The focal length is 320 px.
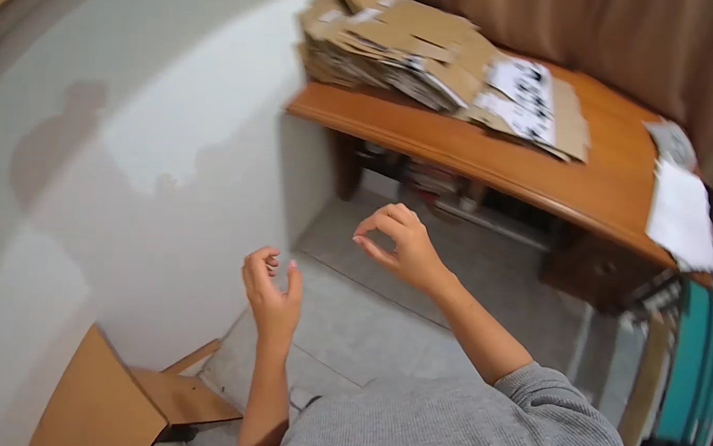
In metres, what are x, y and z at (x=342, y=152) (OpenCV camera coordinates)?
(-0.063, -0.324, 1.459)

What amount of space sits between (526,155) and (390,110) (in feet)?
1.469

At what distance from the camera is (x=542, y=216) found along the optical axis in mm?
1214

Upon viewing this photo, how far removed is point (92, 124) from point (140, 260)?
1.358 feet

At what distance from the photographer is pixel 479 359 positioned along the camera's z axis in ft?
1.286

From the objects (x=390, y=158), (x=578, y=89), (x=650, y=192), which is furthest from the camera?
(x=390, y=158)

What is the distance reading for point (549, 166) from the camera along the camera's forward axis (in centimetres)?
78.2

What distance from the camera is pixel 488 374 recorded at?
1.285ft

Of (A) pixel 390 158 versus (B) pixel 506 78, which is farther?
(A) pixel 390 158

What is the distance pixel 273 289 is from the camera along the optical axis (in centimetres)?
37.3

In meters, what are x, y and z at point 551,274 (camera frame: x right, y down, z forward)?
(0.893, 0.253, 1.280)

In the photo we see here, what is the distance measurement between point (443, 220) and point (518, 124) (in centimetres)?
80.6

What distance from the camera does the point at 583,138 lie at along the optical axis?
78.7 cm

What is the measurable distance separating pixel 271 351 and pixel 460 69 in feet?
3.090

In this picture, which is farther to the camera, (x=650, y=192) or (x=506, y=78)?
(x=506, y=78)

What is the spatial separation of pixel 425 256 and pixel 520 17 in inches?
44.77

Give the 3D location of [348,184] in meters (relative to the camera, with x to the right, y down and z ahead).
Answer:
(-0.040, -0.191, 1.609)

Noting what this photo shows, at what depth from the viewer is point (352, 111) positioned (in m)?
1.008

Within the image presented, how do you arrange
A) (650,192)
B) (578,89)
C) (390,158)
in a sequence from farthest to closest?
1. (390,158)
2. (578,89)
3. (650,192)

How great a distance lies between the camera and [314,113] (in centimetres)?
101.6

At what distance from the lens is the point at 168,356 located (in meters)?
1.021

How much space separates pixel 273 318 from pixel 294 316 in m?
0.027
